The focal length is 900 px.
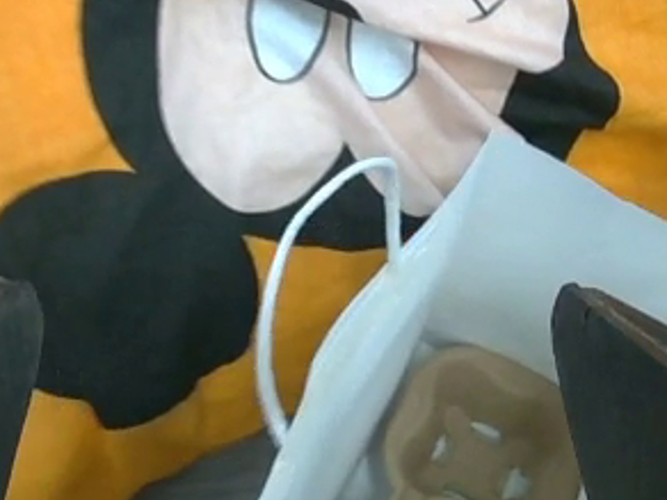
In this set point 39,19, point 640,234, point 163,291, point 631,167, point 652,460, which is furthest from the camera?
point 631,167

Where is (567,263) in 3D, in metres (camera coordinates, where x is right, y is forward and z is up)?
(0.089, 0.344, -0.005)

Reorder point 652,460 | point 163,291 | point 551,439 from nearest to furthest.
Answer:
point 652,460 → point 163,291 → point 551,439

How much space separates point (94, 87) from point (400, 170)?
0.149 metres

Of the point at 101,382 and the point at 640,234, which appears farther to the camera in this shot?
the point at 101,382

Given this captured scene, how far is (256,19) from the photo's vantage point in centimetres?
41.7

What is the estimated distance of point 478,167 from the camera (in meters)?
0.323

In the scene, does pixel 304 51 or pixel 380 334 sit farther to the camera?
pixel 304 51

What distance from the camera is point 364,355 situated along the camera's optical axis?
1.047 ft

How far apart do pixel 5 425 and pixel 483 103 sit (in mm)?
339

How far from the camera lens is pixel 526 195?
1.081ft

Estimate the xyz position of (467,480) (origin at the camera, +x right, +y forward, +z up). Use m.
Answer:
(0.078, 0.539, -0.135)

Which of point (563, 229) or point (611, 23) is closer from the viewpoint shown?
point (563, 229)

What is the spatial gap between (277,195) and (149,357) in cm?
10.2

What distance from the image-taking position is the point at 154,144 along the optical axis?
0.417 m

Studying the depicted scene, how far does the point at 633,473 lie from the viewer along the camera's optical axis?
4.64 inches

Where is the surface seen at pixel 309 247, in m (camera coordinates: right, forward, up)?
(-0.012, 0.445, 0.002)

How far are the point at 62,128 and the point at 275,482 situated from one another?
20.7cm

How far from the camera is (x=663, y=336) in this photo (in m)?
0.117

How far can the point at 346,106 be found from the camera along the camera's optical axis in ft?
1.388

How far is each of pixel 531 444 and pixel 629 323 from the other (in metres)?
0.432

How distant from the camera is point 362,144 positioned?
0.430 meters
